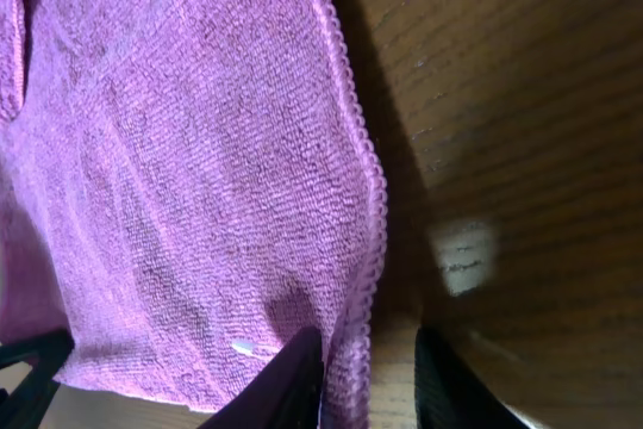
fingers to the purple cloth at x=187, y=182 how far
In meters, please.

0.086

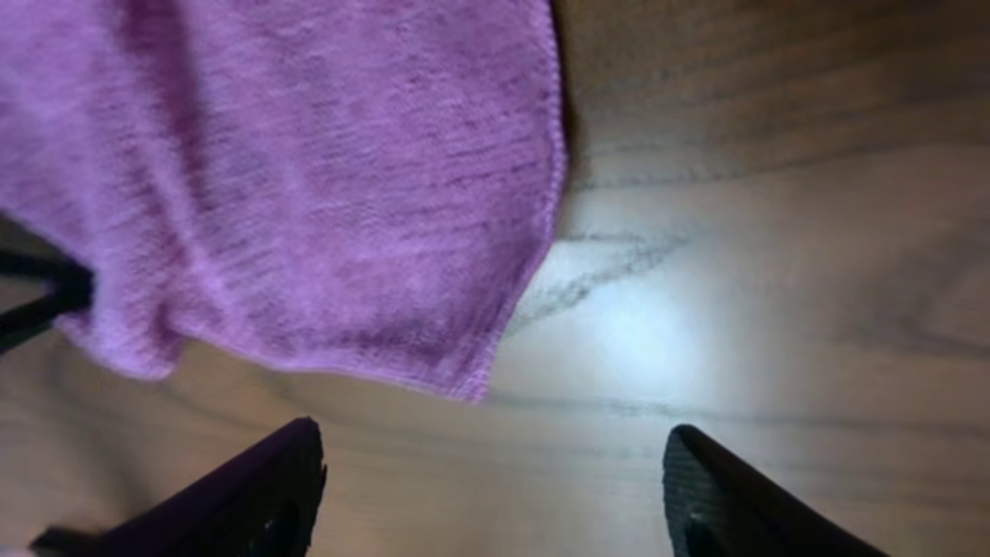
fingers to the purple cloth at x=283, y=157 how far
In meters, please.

0.124

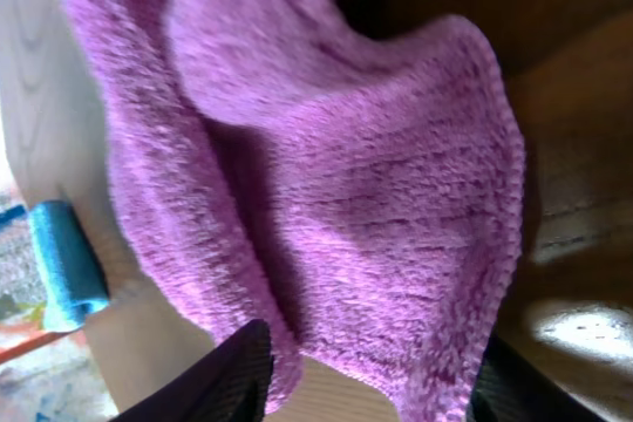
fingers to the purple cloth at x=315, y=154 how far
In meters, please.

0.055

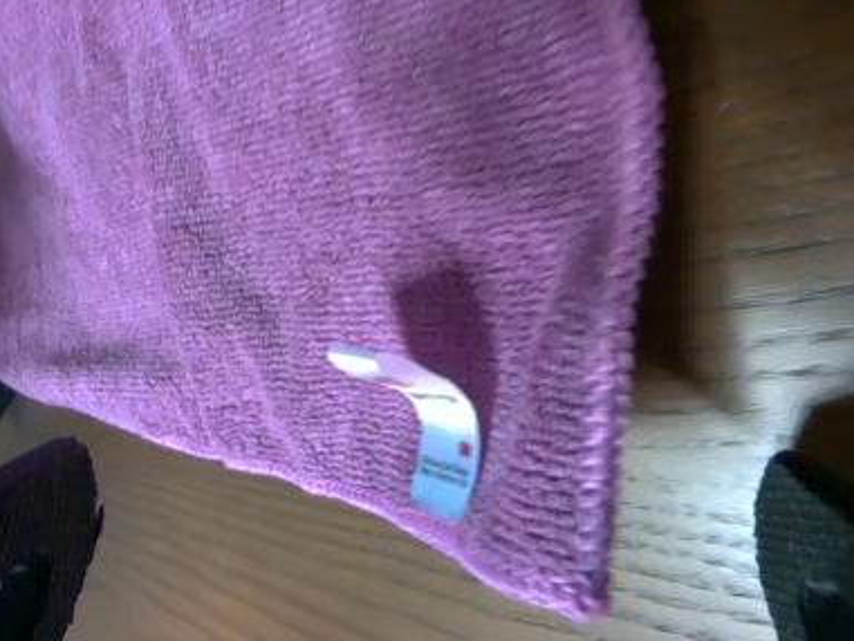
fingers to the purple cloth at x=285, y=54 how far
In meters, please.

0.089

